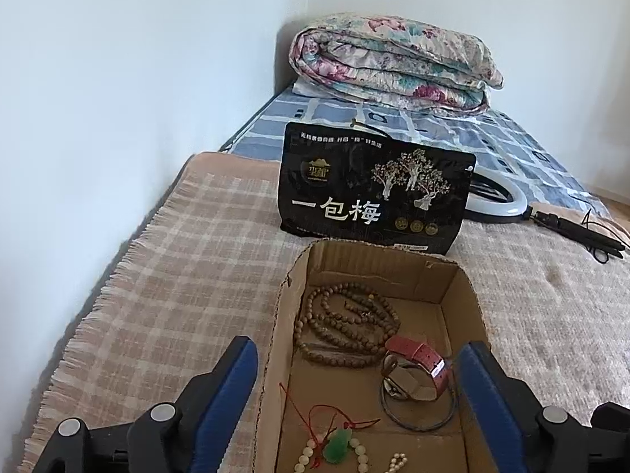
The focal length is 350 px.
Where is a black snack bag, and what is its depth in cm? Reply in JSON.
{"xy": [374, 188], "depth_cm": 42.9}
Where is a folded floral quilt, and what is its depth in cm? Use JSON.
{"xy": [394, 61], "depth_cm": 104.7}
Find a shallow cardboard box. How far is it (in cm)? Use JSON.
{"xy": [467, 304], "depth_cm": 32.7}
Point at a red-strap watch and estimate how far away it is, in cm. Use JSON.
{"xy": [419, 360], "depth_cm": 25.6}
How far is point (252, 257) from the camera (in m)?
0.41
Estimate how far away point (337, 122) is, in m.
0.92
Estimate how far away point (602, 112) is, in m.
1.52
